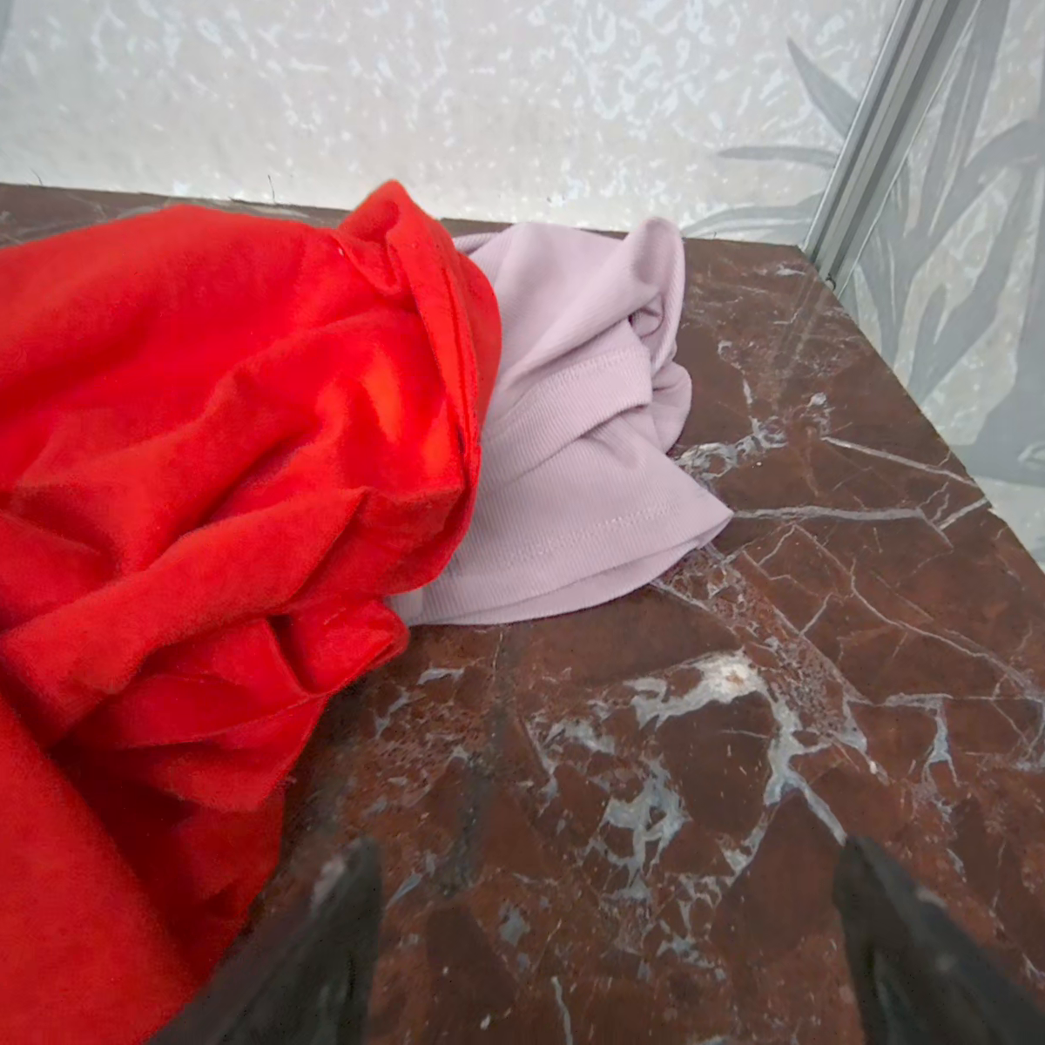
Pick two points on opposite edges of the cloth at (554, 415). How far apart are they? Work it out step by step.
Physical size ~ 17.1 cm
Endpoints: (548, 226), (561, 612)
Size in the image = sqrt((561 - 548)**2 + (612 - 226)**2) = 386 px
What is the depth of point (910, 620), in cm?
24.8
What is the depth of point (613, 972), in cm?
15.7
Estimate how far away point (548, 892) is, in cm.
16.6
